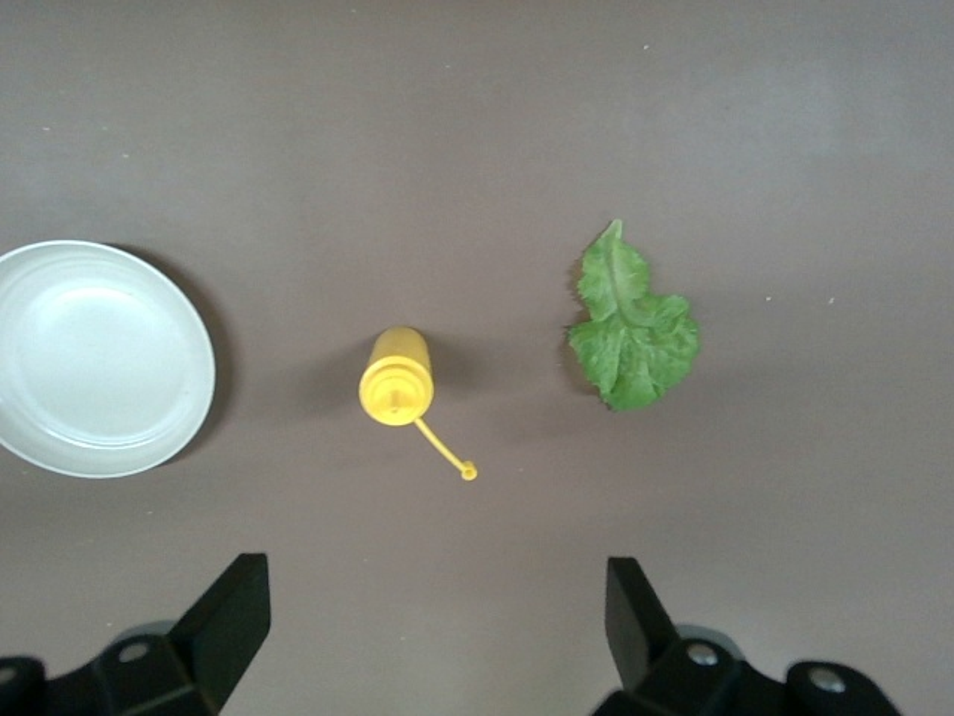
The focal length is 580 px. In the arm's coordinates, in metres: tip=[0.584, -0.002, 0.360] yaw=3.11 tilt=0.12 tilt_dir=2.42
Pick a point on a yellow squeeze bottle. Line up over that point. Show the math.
Yellow squeeze bottle: pixel (395, 391)
Spot straight below the gripper: (429, 387)
Error right in the picture ~ -0.021 m
Error up in the picture ~ 0.000 m
Picture right, in the arm's axes = (cos(yaw), sin(yaw)) = (cos(3.11), sin(3.11)) = (-1.000, 0.032)
Picture up, in the arm's axes = (-sin(yaw), cos(yaw)) = (-0.032, -1.000)
Move = error right * picture right + error up * picture up = -0.021 * (-1.000, 0.032) + 0.000 * (-0.032, -1.000) = (0.021, -0.001) m
Goal = tip + move = (0.584, -0.002) + (0.021, -0.001) = (0.605, -0.003) m
Distance to move = sqrt(0.021**2 + (-0.001)**2) = 0.021 m
Lined up to begin with (within 0.02 m)? 0.021 >= 0.02, so no
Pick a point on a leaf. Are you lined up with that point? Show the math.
Leaf: pixel (637, 343)
Spot straight below the gripper: (429, 387)
Error right in the picture ~ 0.190 m
Error up in the picture ~ 0.003 m
Picture right, in the arm's axes = (cos(yaw), sin(yaw)) = (cos(3.11), sin(3.11)) = (-1.000, 0.032)
Picture up, in the arm's axes = (-sin(yaw), cos(yaw)) = (-0.032, -1.000)
Move = error right * picture right + error up * picture up = 0.190 * (-1.000, 0.032) + 0.003 * (-0.032, -1.000) = (-0.190, 0.003) m
Goal = tip + move = (0.584, -0.002) + (-0.190, 0.003) = (0.394, 0.001) m
Distance to move = sqrt((-0.190)**2 + 0.003**2) = 0.190 m
Lined up (within 0.02 m)? 0.190 >= 0.02, so no
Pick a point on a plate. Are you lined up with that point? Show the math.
Plate: pixel (108, 361)
Spot straight below the gripper: (429, 387)
Error right in the picture ~ -0.267 m
Error up in the picture ~ 0.000 m
Picture right, in the arm's axes = (cos(yaw), sin(yaw)) = (cos(3.11), sin(3.11)) = (-1.000, 0.032)
Picture up, in the arm's axes = (-sin(yaw), cos(yaw)) = (-0.032, -1.000)
Move = error right * picture right + error up * picture up = -0.267 * (-1.000, 0.032) + 0.000 * (-0.032, -1.000) = (0.267, -0.009) m
Goal = tip + move = (0.584, -0.002) + (0.267, -0.009) = (0.851, -0.011) m
Distance to move = sqrt(0.267**2 + (-0.009)**2) = 0.267 m
Lined up (within 0.02 m)? 0.267 >= 0.02, so no
